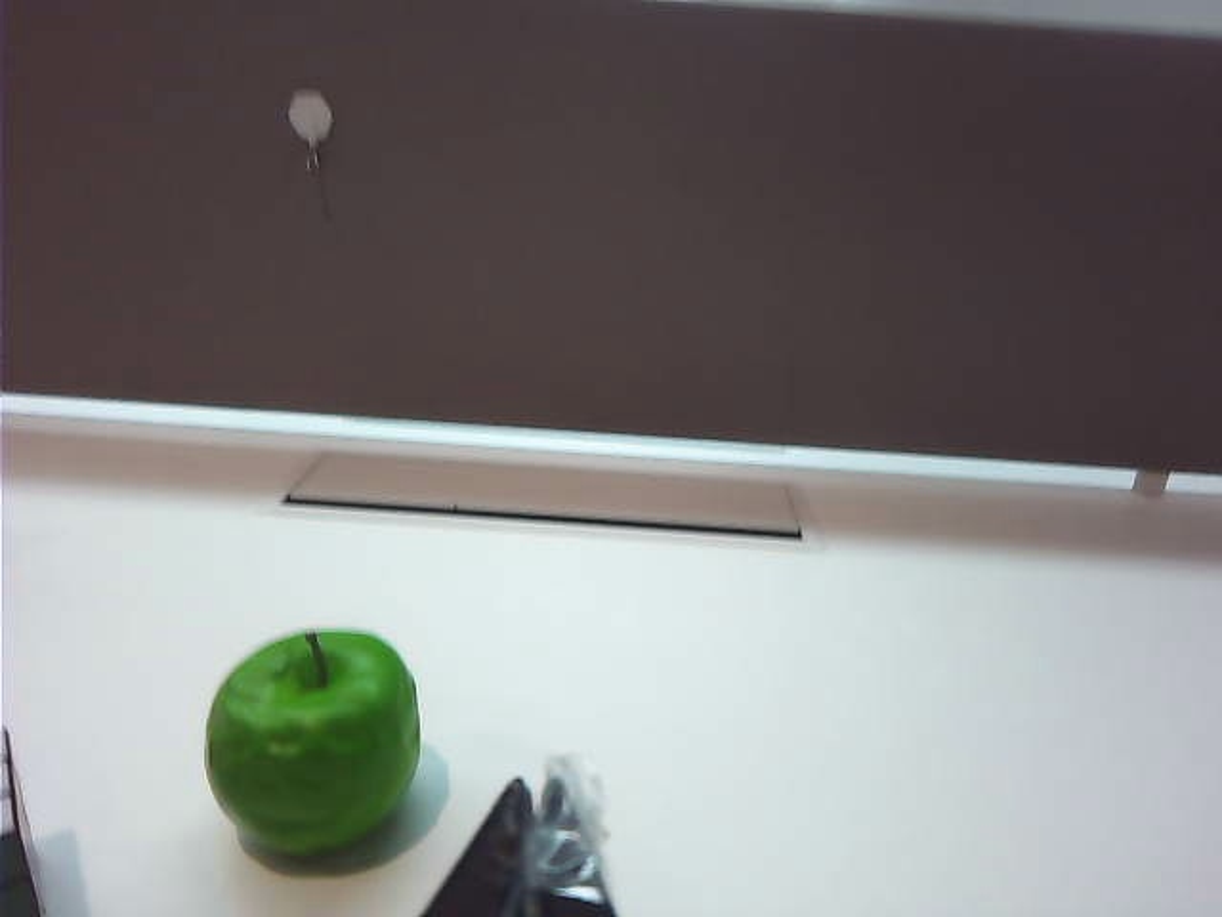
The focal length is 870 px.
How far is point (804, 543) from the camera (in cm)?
60.7
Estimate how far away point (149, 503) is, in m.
0.60
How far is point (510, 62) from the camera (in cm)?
60.5
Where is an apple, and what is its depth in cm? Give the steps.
Location: (316, 742)
Edge pixels: (301, 633), (324, 852)
Size in the image = √((324 - 301)² + (852 - 633)²) = 220 px
Real size ≈ 8.2 cm
Depth = focal length · real size / size in the image = 870 · 8.2 / 220 = 32.4 cm
